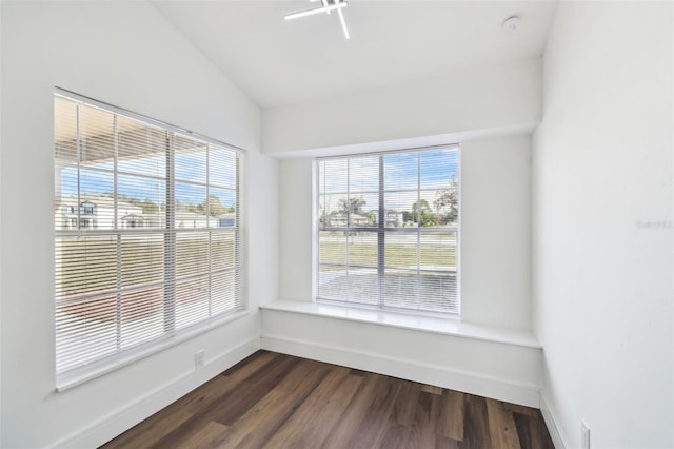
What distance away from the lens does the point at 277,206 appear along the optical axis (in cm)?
344

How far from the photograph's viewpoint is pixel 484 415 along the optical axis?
2.05m

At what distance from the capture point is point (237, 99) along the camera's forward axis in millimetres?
2828

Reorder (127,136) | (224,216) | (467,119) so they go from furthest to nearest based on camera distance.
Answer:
(224,216) > (467,119) > (127,136)

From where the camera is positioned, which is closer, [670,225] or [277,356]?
[670,225]

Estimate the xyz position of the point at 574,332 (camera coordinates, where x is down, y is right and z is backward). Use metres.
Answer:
(0.58, 1.27, -1.49)

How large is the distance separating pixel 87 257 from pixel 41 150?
0.66 m

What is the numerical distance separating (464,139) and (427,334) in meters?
1.81

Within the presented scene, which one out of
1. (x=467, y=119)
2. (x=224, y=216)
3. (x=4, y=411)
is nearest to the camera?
(x=4, y=411)

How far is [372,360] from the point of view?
8.77ft

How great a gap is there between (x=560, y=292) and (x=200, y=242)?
2.74m

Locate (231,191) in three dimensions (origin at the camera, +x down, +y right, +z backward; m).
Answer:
(-0.34, -1.08, -2.86)

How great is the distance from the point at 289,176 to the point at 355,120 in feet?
3.60

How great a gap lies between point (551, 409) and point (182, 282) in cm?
289

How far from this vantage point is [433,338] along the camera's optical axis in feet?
8.07

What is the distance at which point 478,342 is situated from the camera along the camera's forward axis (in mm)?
2312

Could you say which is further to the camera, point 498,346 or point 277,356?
point 277,356

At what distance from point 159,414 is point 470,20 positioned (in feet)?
11.7

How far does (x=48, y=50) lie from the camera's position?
1.55 meters

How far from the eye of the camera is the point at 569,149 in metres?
1.57

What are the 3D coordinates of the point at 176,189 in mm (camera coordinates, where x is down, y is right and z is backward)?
(-292, -1330, -2314)

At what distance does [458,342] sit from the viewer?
2383 mm

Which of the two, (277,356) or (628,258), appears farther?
(277,356)
